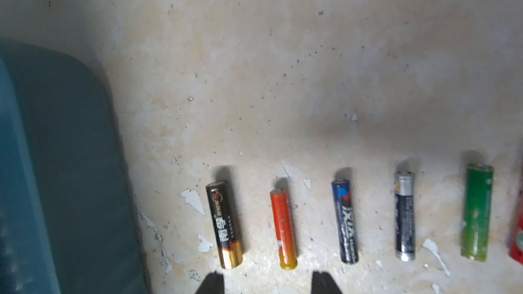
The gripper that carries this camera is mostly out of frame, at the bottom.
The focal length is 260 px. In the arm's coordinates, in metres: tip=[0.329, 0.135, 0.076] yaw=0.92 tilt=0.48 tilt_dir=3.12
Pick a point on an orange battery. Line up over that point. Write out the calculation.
Orange battery: pixel (280, 205)
Spot straight below the gripper: (297, 220)
Offset right in the picture ≈ -0.009 m
Offset up in the picture ≈ 0.011 m
Picture right, in the arm's axes = (cos(yaw), sin(yaw)) = (cos(0.92), sin(0.92)) = (0.606, 0.796)
Picture up, in the arm's axes = (-sin(yaw), cos(yaw)) = (-0.796, 0.606)
Move = offset right × picture right + offset up × picture up = -0.009 × (0.606, 0.796) + 0.011 × (-0.796, 0.606) = (-0.014, 0.000) m
Target = tip + move = (0.329, 0.135) + (-0.014, 0.000) = (0.315, 0.135) m
Distance to move = √((-0.014)² + 0.000²) = 0.014 m
Lined up to begin with (within 0.02 m)? 0.014 < 0.02, so yes
